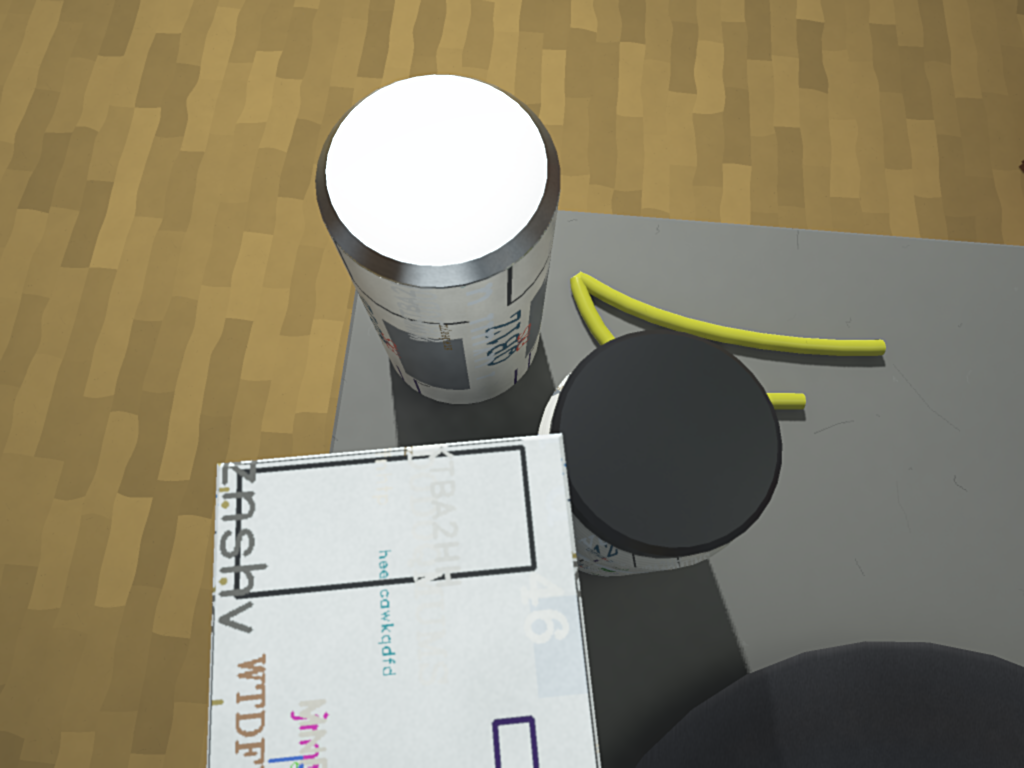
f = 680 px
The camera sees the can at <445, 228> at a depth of 0.17 metres.
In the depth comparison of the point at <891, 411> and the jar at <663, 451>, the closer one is the jar at <663, 451>.
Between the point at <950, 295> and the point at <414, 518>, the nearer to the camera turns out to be the point at <414, 518>.
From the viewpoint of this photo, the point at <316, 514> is 0.11 metres away.
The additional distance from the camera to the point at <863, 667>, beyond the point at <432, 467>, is 0.13 metres.
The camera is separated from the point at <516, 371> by 0.27 metres.
